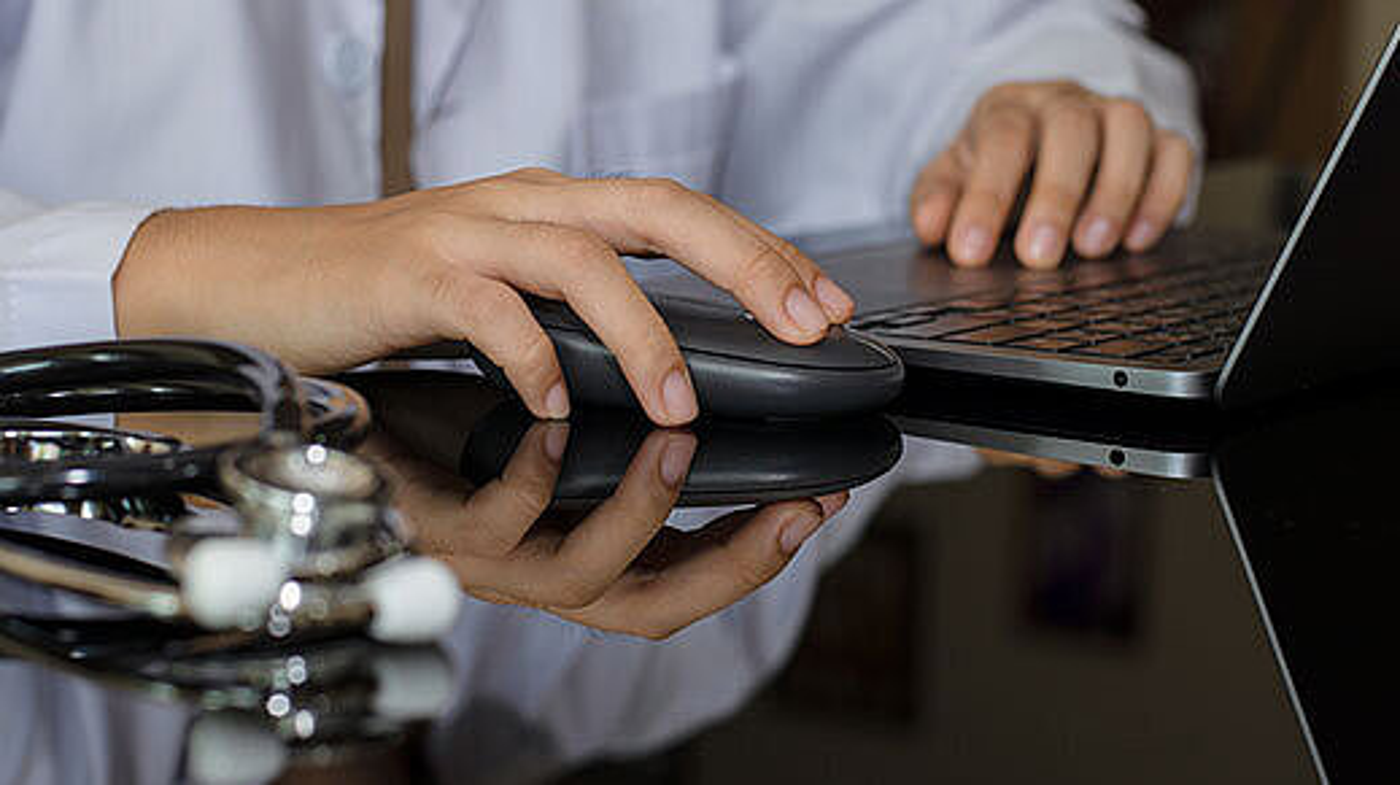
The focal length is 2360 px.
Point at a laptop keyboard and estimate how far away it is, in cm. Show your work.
Pixel: (1101, 314)
Endpoints: (853, 325), (1252, 303)
Apparent span = √((1252 - 853)² + (325 - 303)²) = 400 px
Real span ≈ 11.2 cm
Depth = focal length · real span / apparent span = 2360 · 11.2 / 400 = 66.1 cm
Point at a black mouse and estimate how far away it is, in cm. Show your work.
Pixel: (732, 362)
Endpoints: (478, 357), (899, 384)
Apparent span = √((899 - 478)² + (384 - 357)²) = 422 px
Real span ≈ 10.1 cm
Depth = focal length · real span / apparent span = 2360 · 10.1 / 422 = 56.5 cm
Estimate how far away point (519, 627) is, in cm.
43.9
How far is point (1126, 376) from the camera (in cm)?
58.3
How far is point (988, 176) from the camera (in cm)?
83.3
